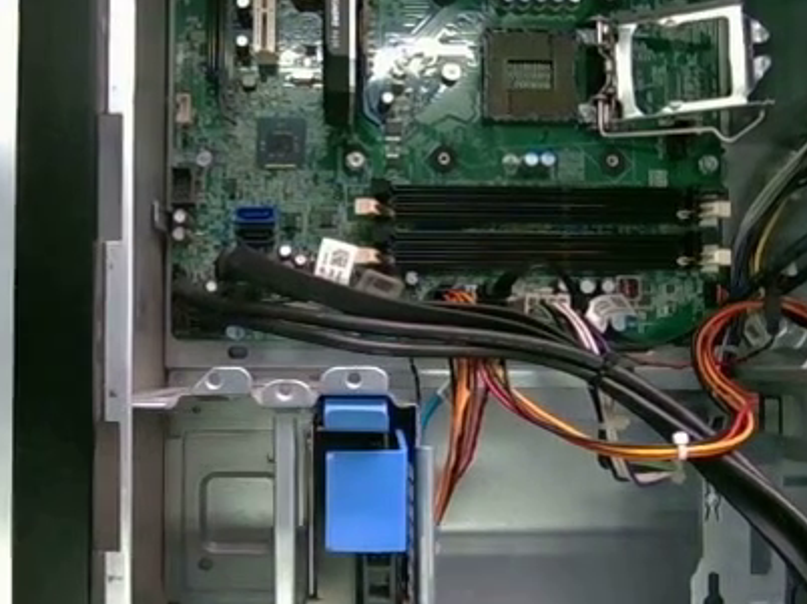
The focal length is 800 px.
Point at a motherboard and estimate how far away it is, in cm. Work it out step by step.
Location: (392, 67)
Opposite edges: (172, 84), (714, 97)
Span in pixels = √((714 - 172)² + (97 - 84)²) = 542 px
Physical span ≈ 23.8 cm
Distance from the camera = focal length × physical span / span in pixels = 800 × 23.8 / 542 = 35.1 cm
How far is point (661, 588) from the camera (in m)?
0.36
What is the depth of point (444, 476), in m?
0.29
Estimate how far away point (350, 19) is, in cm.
28.1
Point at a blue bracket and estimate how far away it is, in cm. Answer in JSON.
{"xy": [364, 482], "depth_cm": 20.5}
